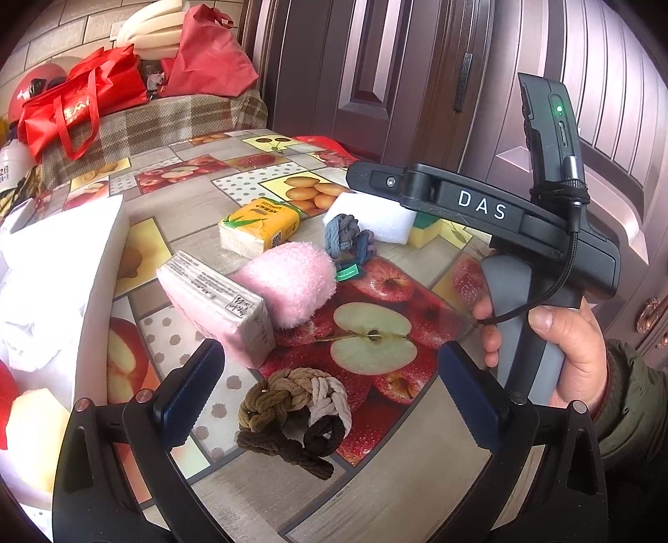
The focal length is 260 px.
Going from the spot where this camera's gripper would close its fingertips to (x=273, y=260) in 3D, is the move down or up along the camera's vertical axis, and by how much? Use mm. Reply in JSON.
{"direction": "up", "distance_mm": 43}

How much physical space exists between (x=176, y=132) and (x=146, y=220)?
1.630ft

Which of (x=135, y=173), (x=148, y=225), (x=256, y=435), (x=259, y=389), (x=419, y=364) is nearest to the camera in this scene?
(x=256, y=435)

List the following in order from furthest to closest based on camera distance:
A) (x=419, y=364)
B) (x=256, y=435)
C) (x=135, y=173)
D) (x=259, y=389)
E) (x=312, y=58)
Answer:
(x=312, y=58), (x=135, y=173), (x=419, y=364), (x=259, y=389), (x=256, y=435)

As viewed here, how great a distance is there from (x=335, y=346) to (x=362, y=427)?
0.190 ft

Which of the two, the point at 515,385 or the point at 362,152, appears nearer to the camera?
the point at 515,385

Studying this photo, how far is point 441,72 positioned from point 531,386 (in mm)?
566

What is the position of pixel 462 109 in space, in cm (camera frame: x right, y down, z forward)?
(26.8, -33.2, 39.4)

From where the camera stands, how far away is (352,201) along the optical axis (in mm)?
267

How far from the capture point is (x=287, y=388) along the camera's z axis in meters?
0.121

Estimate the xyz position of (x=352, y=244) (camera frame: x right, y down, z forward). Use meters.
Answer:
(0.019, -0.025, 0.224)

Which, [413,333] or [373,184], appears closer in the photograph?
[373,184]

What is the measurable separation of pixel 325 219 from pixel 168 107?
63.3 cm

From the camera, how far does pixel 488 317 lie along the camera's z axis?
0.460 feet

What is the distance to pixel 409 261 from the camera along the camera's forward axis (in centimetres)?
25.1

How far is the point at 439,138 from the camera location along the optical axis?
0.459m

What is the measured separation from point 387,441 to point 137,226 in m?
0.321

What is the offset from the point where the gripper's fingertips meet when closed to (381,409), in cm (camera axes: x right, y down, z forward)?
(3.1, 4.7, 0.6)

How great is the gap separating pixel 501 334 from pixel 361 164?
5.27 inches

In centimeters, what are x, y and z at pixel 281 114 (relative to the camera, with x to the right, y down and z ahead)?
(-16.8, -53.5, 73.9)

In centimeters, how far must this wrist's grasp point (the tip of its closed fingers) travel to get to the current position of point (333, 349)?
3.8

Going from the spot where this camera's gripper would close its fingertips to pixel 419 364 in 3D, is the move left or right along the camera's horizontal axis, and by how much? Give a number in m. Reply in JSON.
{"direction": "right", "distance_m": 0.062}

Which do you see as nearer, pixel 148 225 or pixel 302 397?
pixel 302 397

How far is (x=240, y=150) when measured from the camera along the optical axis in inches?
18.34

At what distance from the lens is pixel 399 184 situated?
0.118 meters

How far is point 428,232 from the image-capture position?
0.265 metres

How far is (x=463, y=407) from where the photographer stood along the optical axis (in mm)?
76
